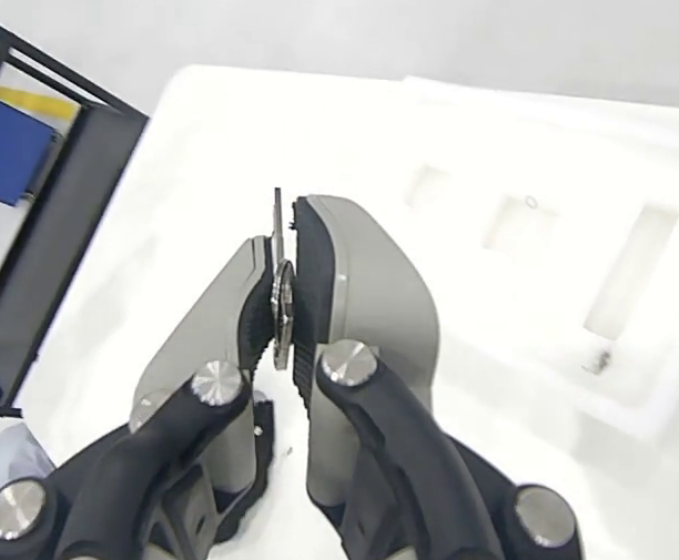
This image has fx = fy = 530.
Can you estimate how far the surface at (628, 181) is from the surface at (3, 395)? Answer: approx. 131.3 cm
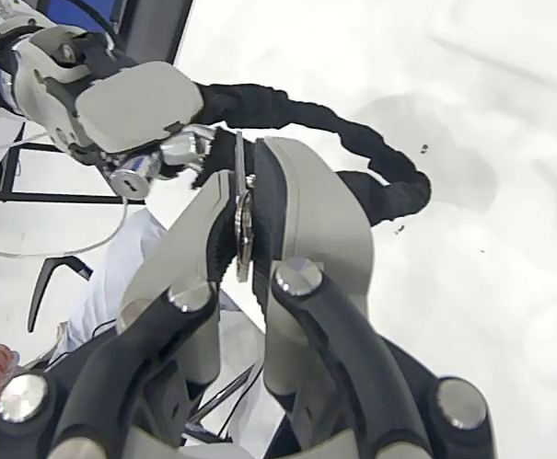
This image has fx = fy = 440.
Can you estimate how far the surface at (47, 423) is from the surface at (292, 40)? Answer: approx. 54.3 cm
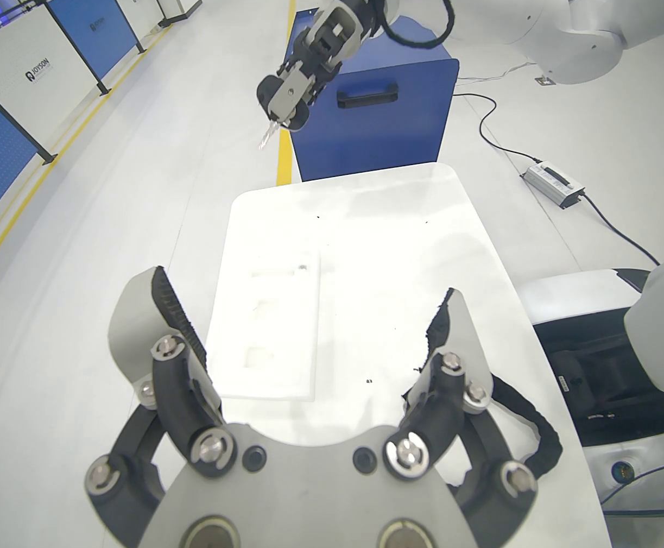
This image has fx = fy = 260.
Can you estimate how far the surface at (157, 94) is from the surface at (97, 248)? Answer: approx. 221.6 cm
